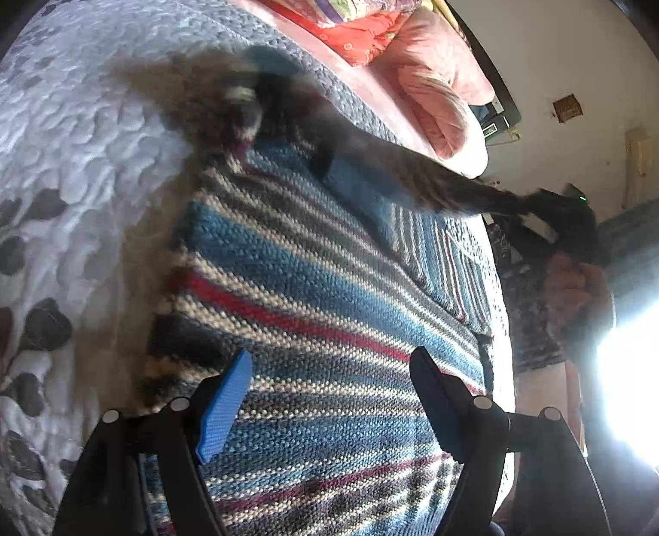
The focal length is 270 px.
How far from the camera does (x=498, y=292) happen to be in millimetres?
758

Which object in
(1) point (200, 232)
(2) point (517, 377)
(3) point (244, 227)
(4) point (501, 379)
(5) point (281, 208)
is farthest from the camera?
(2) point (517, 377)

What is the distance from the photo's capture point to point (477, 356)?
1.280 ft

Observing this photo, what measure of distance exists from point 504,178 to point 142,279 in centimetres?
239.6

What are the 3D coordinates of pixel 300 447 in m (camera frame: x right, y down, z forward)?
(-0.017, 0.102, 0.126)

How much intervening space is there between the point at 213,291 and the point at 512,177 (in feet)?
7.835

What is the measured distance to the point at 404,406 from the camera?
0.206m

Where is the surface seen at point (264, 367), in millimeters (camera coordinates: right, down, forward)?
(-35, 53, 132)

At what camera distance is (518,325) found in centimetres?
208.2

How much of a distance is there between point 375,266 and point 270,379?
14.9 centimetres

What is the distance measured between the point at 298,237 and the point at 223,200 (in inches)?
2.34

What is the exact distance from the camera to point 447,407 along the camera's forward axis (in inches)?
2.92

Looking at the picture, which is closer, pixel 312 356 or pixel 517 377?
pixel 312 356

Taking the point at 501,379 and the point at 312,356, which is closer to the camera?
the point at 312,356

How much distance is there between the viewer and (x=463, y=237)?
22.90 inches

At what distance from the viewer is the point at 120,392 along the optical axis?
78 mm

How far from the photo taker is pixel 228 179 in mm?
158

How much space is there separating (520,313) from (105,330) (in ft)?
9.479

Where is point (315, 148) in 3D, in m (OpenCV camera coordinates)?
(-0.013, -0.113, 0.233)

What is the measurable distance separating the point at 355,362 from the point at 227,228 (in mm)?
125

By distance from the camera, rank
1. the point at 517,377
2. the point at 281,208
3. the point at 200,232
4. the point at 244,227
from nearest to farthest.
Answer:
1. the point at 200,232
2. the point at 244,227
3. the point at 281,208
4. the point at 517,377

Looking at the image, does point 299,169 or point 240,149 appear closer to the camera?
point 240,149

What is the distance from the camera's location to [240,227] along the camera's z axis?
152 mm
